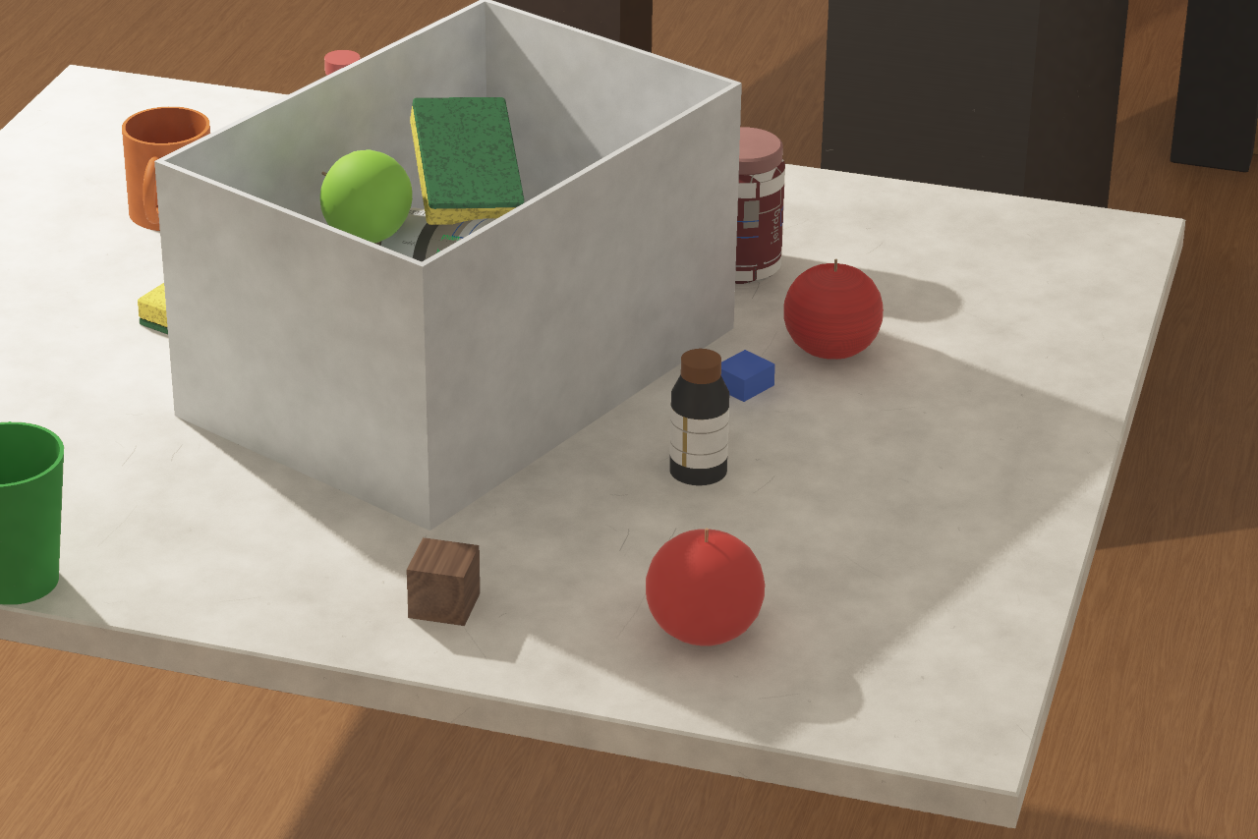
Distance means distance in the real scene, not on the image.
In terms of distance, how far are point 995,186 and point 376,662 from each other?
4.611 ft

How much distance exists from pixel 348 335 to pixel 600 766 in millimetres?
1127

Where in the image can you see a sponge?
[465, 158]

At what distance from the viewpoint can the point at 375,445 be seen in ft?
7.35

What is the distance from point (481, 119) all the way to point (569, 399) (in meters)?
0.23

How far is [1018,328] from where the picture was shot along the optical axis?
2505 mm

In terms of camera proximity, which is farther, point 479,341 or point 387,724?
point 387,724

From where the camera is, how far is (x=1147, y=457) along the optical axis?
12.371ft

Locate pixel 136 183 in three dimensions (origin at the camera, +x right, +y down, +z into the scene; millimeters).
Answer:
(-421, -202, 2620)

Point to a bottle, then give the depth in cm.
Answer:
[699,419], 226.8 cm

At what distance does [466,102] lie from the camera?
94.14 inches

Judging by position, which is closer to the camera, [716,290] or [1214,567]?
[716,290]

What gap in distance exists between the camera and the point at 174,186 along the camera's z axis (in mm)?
2259

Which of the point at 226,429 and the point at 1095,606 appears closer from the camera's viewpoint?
the point at 226,429

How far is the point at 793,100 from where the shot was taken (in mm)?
4621

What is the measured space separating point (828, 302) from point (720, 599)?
0.41 meters

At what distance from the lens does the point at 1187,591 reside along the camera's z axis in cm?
352.4

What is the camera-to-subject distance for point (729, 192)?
242.6 cm

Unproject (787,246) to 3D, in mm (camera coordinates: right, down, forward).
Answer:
(136, -148, 2622)
